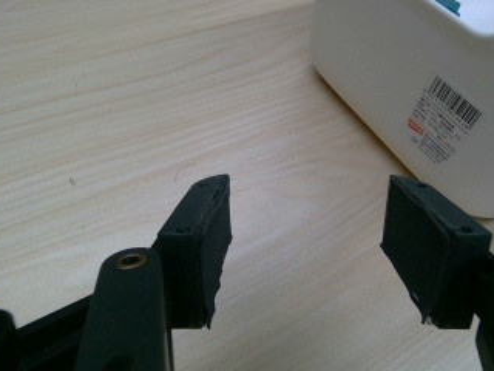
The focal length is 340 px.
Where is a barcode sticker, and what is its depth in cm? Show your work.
Position in the image: (445, 116)
Edge pixels: (417, 104), (463, 140)
Apparent size = √((463 - 417)² + (140 - 104)²) = 58 px
Real size ≈ 2.6 cm
Distance from the camera = focal length · real size / apparent size = 340 · 2.6 / 58 = 15.2 cm
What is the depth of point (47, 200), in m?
0.166
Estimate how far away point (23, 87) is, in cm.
20.9
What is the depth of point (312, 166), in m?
0.189
